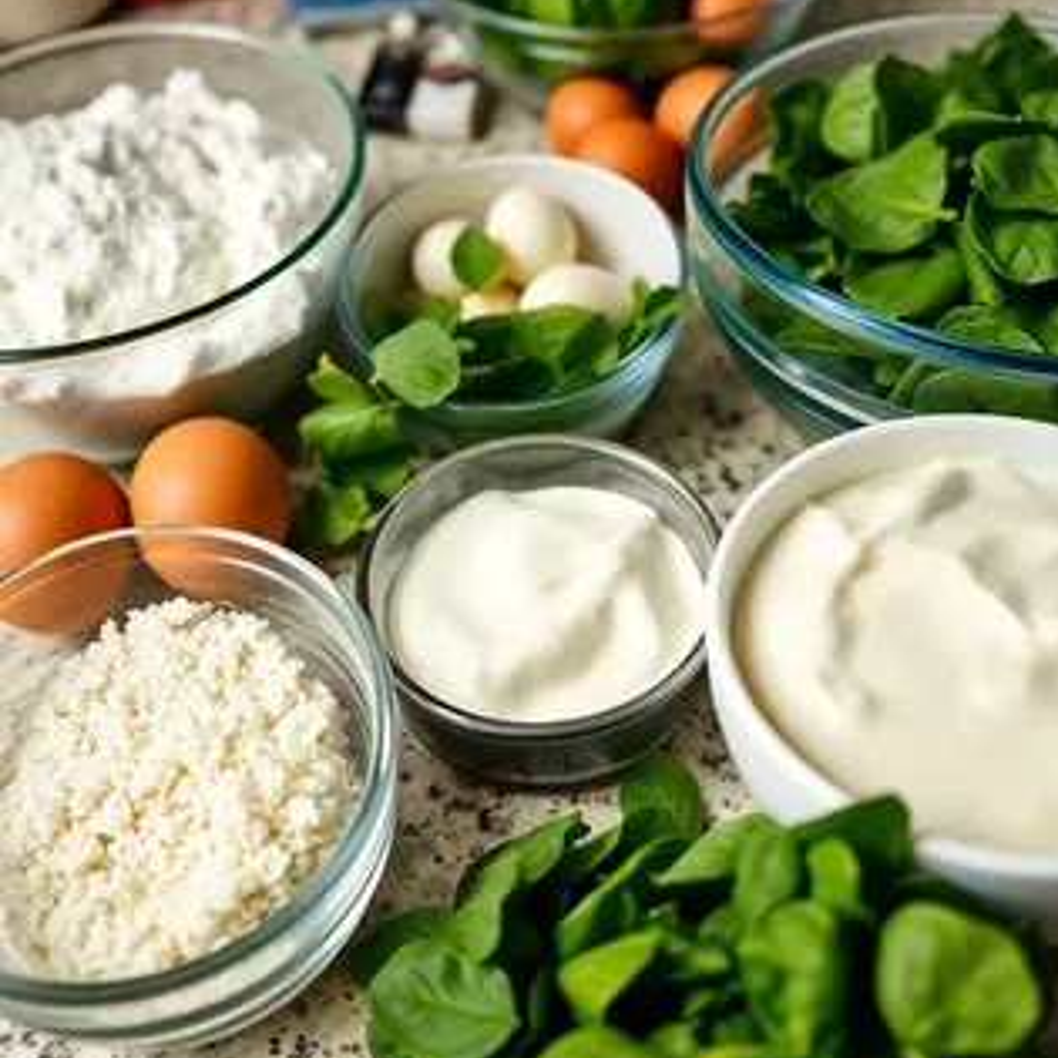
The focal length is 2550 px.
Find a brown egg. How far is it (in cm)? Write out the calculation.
Location: (206, 495)
Opposite edges: (176, 586), (236, 424)
Size in the image = sqrt((236 - 176)^2 + (586 - 424)^2) = 173 px
Physical size: about 5.0 cm
Depth = focal length * physical size / size in the image = 2550 * 5.0 / 173 = 73.7 cm
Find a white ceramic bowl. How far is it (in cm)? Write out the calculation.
Location: (602, 243)
Opposite edges: (350, 250), (676, 320)
Size in the image = sqrt((676 - 350)^2 + (320 - 250)^2) = 333 px
Physical size: about 10.8 cm
Depth = focal length * physical size / size in the image = 2550 * 10.8 / 333 = 82.7 cm
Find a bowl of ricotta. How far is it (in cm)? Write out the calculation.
Location: (542, 606)
Opposite edges: (505, 780), (576, 438)
Size in the image = sqrt((576 - 505)^2 + (780 - 438)^2) = 349 px
Physical size: about 9.9 cm
Depth = focal length * physical size / size in the image = 2550 * 9.9 / 349 = 72.3 cm
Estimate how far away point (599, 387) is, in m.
0.77
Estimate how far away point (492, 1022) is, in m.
0.63
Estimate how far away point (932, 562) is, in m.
0.68
